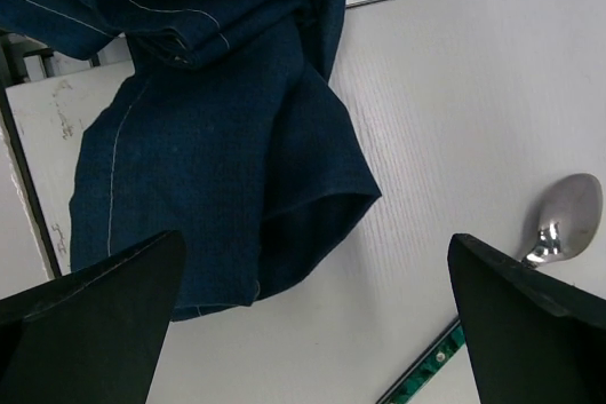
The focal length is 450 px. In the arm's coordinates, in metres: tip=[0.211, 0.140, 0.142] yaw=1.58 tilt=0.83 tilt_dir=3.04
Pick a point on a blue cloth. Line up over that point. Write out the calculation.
Blue cloth: at (224, 144)
Spot straight below the gripper: (305, 216)
Offset right in the image ≈ -0.036 m
Offset up in the image ≈ 0.034 m
Image right, in the arm's axes = (cos(yaw), sin(yaw)) = (cos(1.58), sin(1.58)) = (-0.009, 1.000)
Image up, in the arm's axes = (-sin(yaw), cos(yaw)) = (-1.000, -0.009)
Move = offset right × image right + offset up × image up = -0.036 × (-0.009, 1.000) + 0.034 × (-1.000, -0.009) = (-0.034, -0.036) m
New position = tip + move = (0.211, 0.140) + (-0.034, -0.036) = (0.177, 0.104) m
Length of the move = √((-0.034)² + (-0.036)²) = 0.050 m
Already lined up (within 0.02 m)? 0.050 ≥ 0.02, so no
